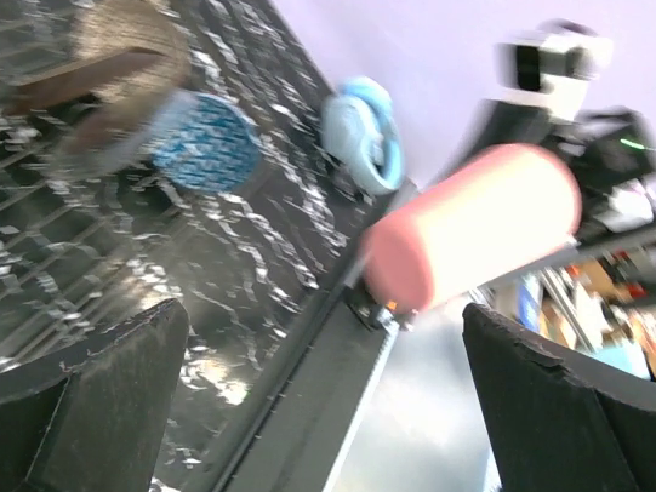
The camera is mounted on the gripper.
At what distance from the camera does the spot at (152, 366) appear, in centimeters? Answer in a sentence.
The spot at (152, 366) lies at roughly 11.9 cm from the camera.
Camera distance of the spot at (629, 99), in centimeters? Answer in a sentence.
The camera sees the spot at (629, 99) at a depth of 78.1 cm.
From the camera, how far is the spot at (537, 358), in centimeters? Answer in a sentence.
The spot at (537, 358) is at a depth of 9.9 cm.
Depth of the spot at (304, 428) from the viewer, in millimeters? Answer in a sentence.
Looking through the camera, the spot at (304, 428) is about 596 mm away.
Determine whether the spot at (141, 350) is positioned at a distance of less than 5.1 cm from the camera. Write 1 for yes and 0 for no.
0
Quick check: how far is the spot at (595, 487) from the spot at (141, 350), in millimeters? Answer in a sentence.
Measured in 3D, the distance from the spot at (595, 487) to the spot at (141, 350) is 97 mm.
